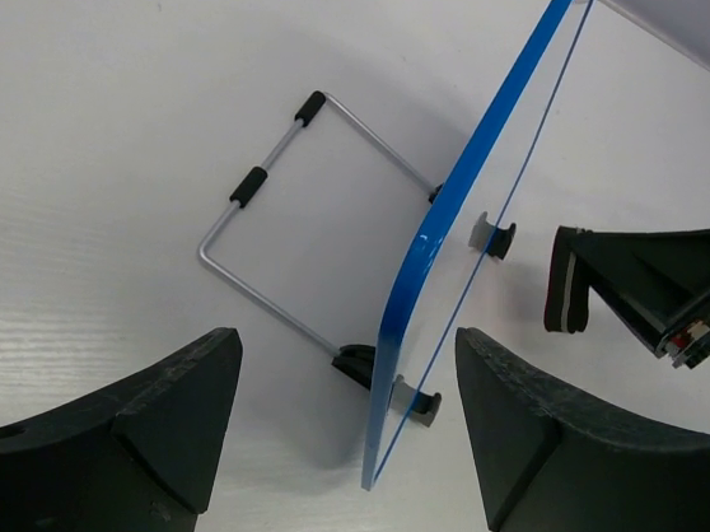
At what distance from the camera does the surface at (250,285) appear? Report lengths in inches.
approx. 11 inches
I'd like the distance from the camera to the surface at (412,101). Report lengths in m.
approx. 0.39 metres
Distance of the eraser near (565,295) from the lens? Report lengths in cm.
approx. 32 centimetres
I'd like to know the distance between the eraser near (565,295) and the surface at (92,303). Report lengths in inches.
approx. 11 inches
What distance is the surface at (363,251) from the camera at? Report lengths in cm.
approx. 33 centimetres
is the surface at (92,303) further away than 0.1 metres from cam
yes
